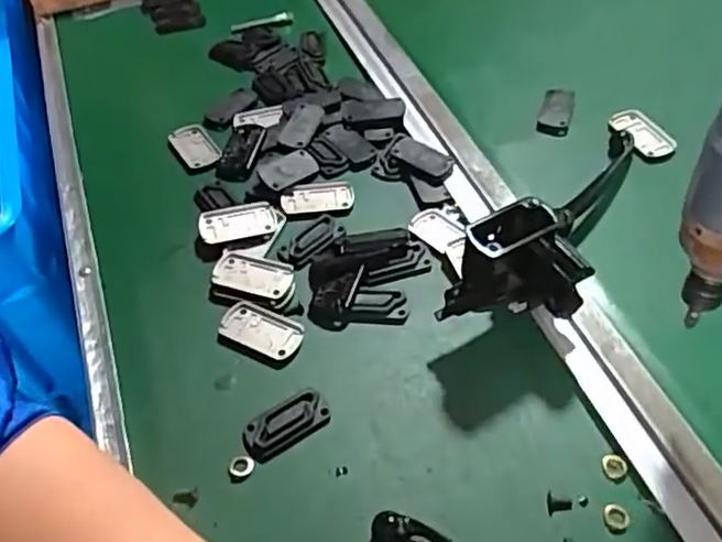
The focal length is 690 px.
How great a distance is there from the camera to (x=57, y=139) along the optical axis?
0.56 metres

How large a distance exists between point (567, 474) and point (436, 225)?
0.19 metres

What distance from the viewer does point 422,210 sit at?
1.611 ft

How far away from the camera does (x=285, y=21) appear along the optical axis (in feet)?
2.18

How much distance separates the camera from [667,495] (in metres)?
0.36

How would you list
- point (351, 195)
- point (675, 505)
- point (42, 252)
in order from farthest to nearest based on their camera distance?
point (42, 252) → point (351, 195) → point (675, 505)

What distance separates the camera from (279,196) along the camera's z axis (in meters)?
0.51

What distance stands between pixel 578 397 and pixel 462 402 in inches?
2.57

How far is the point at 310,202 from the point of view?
504mm

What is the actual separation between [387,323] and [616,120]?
0.25 m

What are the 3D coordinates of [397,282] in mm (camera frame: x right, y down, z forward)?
(24, 8, 452)

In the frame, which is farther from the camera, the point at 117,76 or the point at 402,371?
the point at 117,76

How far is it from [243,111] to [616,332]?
339 millimetres

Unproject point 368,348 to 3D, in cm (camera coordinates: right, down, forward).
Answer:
(0.4, 4.8, 42.6)

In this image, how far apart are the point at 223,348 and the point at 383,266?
0.378 feet

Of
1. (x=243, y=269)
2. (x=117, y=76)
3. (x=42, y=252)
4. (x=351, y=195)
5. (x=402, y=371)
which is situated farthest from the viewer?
(x=117, y=76)

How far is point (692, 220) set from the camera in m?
0.29

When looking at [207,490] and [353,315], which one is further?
[353,315]

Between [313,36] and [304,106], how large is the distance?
0.400 feet

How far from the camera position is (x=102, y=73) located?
0.74m

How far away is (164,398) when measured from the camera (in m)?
0.41

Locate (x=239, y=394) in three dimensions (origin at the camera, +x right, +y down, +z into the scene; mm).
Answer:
(-72, 73, 408)

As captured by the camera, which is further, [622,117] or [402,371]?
[622,117]
